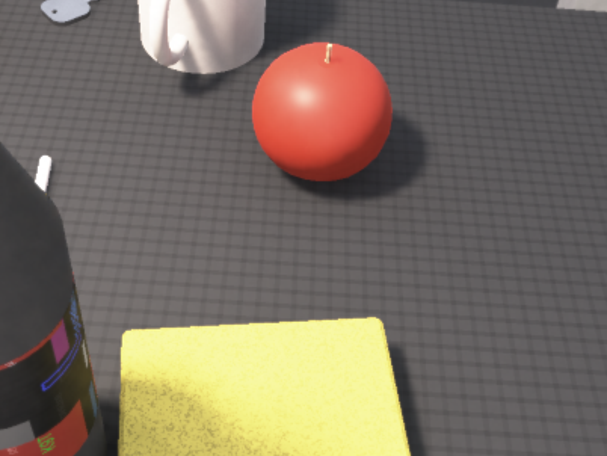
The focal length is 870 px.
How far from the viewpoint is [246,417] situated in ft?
1.153

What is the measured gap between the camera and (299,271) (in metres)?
0.433

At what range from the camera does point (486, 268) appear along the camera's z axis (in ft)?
1.453

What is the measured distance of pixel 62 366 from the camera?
0.281 m

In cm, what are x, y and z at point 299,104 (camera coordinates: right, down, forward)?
(-0.2, -6.1, 42.6)

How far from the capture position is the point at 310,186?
1.546ft

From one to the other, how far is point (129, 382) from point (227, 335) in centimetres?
4.6

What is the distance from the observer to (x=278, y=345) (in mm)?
375

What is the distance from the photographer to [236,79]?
20.70 inches

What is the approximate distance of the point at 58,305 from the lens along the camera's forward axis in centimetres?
26.2

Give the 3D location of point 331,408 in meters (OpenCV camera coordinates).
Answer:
(0.011, 0.073, 0.357)

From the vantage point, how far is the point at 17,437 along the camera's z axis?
287 millimetres

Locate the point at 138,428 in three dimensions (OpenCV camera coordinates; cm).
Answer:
(-6.5, 7.9, 34.5)
